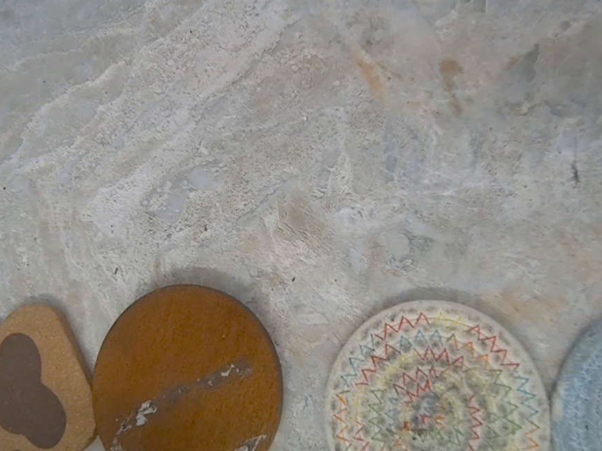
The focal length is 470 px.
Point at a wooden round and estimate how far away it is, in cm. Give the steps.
Location: (186, 378)
Endpoints: (92, 394), (281, 394)
Size in the image = 281 - 92 = 189 px
Physical size ≈ 11.1 cm
Distance from the camera = focal length * physical size / size in the image = 470 * 11.1 / 189 = 27.6 cm
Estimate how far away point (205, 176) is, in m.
0.281
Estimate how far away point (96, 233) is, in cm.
29.3
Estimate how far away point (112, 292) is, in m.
0.286
